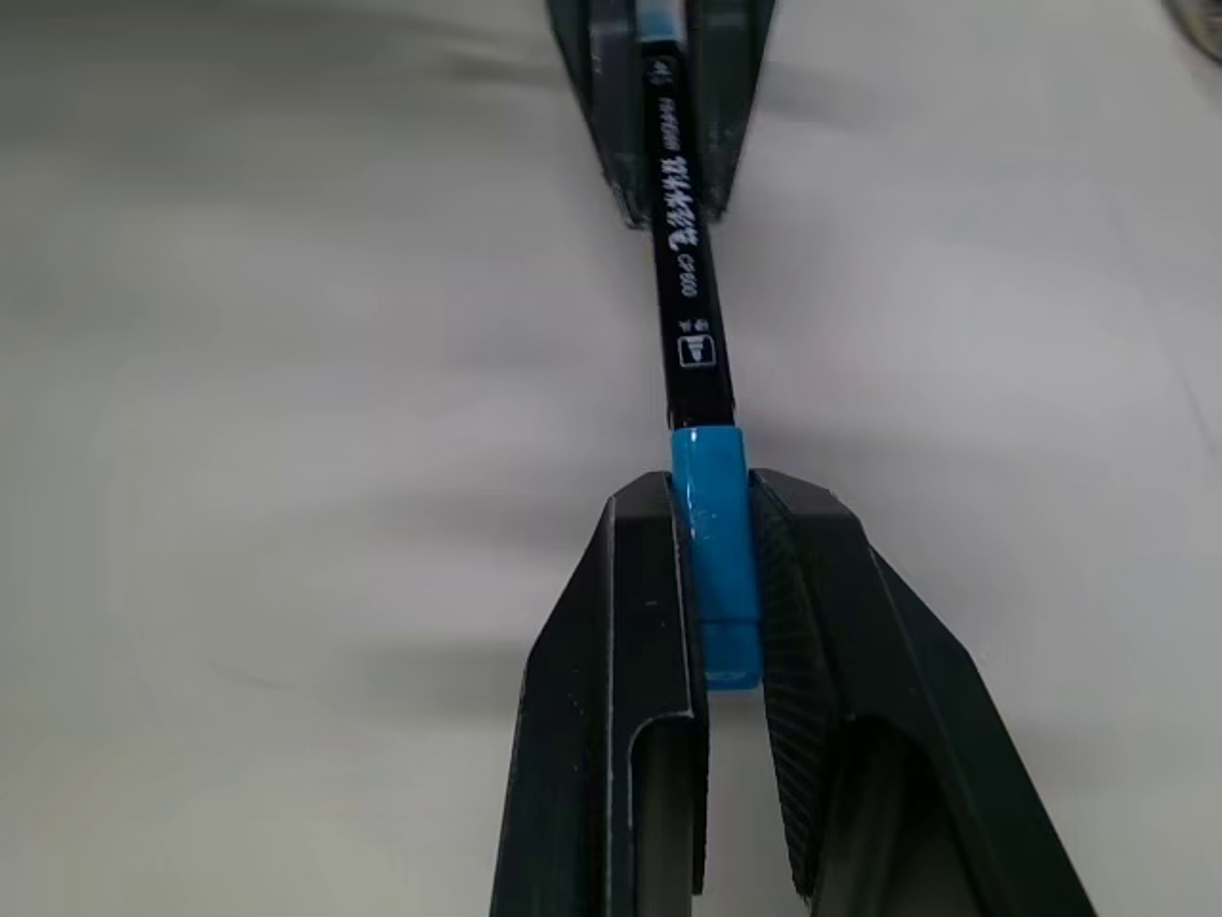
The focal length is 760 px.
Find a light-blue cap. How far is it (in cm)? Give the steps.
Location: (713, 553)
Edge pixels: (705, 426), (732, 690)
Apparent span = √((732 − 705)² + (690 − 426)²) = 265 px
Actual span ≈ 3.3 cm
Distance = focal length × actual span / apparent span = 760 × 3.3 / 265 = 9.5 cm
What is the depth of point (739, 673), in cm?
8.4
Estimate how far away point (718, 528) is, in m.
0.091
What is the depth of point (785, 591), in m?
0.074
